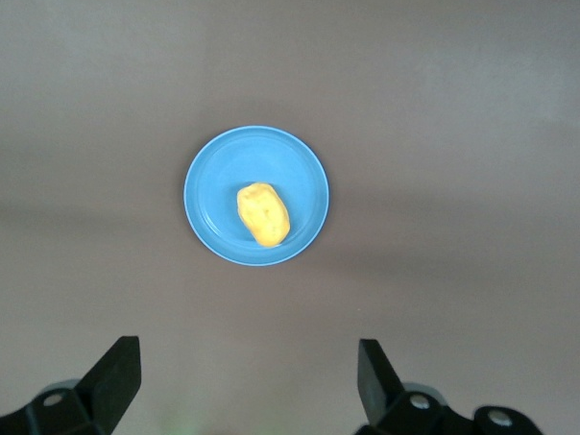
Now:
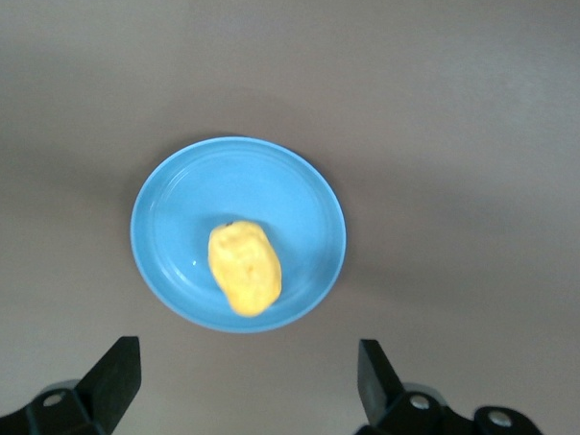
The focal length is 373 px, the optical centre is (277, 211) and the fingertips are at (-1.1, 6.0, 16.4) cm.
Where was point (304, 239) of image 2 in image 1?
[301, 192]
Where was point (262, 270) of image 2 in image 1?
[275, 211]
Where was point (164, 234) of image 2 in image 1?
[205, 200]
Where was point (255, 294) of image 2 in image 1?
[272, 228]
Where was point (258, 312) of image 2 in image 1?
[276, 242]
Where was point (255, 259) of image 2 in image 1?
[269, 203]
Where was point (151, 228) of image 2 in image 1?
[196, 194]
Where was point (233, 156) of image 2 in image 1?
[248, 140]
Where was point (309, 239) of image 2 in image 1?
[304, 192]
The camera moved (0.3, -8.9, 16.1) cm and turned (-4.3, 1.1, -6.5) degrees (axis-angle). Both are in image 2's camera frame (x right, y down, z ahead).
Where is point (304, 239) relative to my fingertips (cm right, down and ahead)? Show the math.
In image 1: (301, 192)
Lens distortion: small
Without the rotation = (301, 192) rotated by (4.3, -1.1, 6.5) degrees = (298, 166)
Parallax in y = 166 - 239 = -73 px
Pixels from centre = 166 - 211 = -45 px
Depth = (focal length * move down - pixels from centre * move ahead) / parallax = (373 * (-8.9) - (-45) * 16.1) / (-73) = (-3319.7 - (-724.5)) / (-73) = -2595.2 / (-73) = 35.6 cm
Right of the camera = (x - centre x) * depth / focal length = (304 - 277) * 35.6 / 373 = 2.6 cm
Down from the camera = (y - centre y) * depth / focal length = (239 - 211) * 35.6 / 373 = 2.7 cm
From the fingertips = (right, down, depth) - fingertips = (2.6, 2.7, 35.6) - (-1.1, 6.0, 16.4) = (3.7, -3.3, 19.2) cm
Between the fingers? no
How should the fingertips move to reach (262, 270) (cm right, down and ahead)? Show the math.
In image 1: (275, 211)
Lens distortion: small
Without the rotation = (275, 211) rotated by (4.3, -1.1, 6.5) degrees = (269, 182)
Parallax in y = 182 - 270 = -88 px
Pixels from centre = 182 - 211 = -29 px
Depth = (focal length * move down - pixels from centre * move ahead) / parallax = (373 * (-8.9) - (-29) * 16.1) / (-88) = (-3319.7 - (-466.9)) / (-88) = -2852.8 / (-88) = 32.4 cm
Right of the camera = (x - centre x) * depth / focal length = (262 - 277) * 32.4 / 373 = -1.3 cm
Down from the camera = (y - centre y) * depth / focal length = (270 - 211) * 32.4 / 373 = 5.1 cm
From the fingertips = (right, down, depth) - fingertips = (-1.3, 5.1, 32.4) - (-1.1, 6.0, 16.4) = (-0.2, -0.9, 16.0) cm
Between the fingers? no
